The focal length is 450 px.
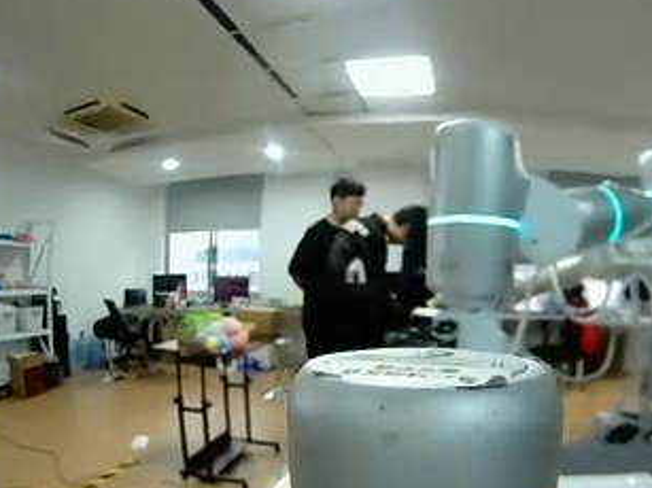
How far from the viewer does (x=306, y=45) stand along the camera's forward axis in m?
2.861

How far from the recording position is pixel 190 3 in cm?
228.4

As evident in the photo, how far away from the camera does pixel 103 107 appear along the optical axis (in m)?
3.569

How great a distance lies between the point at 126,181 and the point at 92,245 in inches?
37.05

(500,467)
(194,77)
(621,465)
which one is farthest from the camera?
(194,77)

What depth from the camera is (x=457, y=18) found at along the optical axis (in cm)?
239.1

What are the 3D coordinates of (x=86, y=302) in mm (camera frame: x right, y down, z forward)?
(-2930, 574, 4851)

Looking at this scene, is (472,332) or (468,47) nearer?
(472,332)

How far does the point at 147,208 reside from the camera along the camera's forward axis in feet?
18.835

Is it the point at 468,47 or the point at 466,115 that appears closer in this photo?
the point at 468,47

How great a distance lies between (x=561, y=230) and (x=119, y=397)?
4181mm

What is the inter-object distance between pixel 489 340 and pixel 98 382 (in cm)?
476.4

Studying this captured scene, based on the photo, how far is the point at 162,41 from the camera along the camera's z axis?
2.666m

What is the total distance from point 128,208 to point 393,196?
3.372 m

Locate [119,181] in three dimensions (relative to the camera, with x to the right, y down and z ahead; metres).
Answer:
(-2.674, -0.858, 5.340)

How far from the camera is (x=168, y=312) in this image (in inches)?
187.42

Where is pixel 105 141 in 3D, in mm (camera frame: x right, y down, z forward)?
(-2451, -1166, 4427)

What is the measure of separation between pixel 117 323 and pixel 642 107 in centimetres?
542.5

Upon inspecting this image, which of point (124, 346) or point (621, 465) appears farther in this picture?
point (124, 346)

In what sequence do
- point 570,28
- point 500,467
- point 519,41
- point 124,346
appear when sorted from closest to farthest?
point 500,467, point 570,28, point 519,41, point 124,346

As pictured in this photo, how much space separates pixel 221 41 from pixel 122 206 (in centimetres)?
333.1

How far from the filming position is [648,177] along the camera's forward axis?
2.055 ft

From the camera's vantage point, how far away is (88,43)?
2.524m
